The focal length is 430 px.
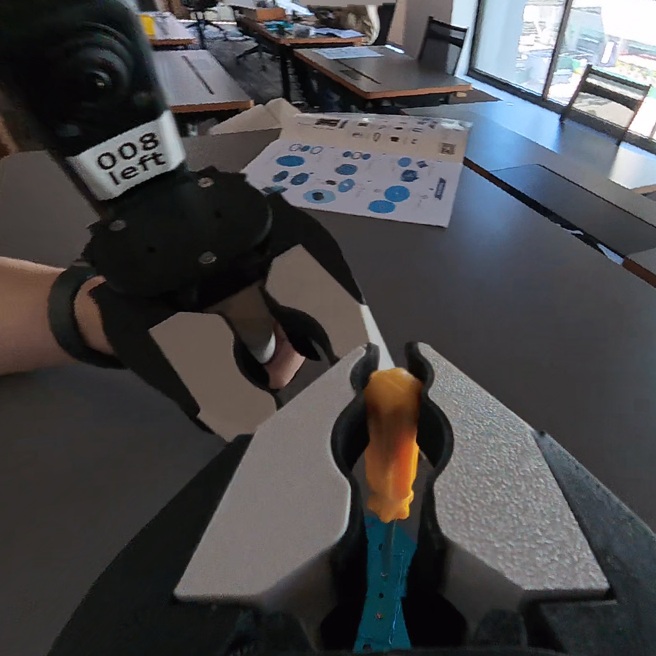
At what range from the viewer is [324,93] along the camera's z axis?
139.08 inches

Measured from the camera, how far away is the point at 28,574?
9.01 inches

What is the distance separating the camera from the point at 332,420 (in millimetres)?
98

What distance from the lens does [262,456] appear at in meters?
0.09

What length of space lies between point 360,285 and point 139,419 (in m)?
0.22

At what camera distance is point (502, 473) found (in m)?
0.08

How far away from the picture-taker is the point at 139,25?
152mm

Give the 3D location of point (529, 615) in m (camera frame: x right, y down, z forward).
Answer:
(0.029, 0.042, 0.053)

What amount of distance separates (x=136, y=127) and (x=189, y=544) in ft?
0.51

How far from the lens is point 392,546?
20.4 cm

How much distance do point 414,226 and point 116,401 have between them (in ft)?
1.16

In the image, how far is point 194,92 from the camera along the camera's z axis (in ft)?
8.49

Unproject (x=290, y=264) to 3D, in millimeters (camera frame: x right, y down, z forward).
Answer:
(-12, -24, 187)

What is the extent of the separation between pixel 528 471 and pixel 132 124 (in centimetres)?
17.2

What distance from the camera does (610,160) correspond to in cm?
186.0

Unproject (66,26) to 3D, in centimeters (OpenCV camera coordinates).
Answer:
(-6.5, -7.6, 13.8)
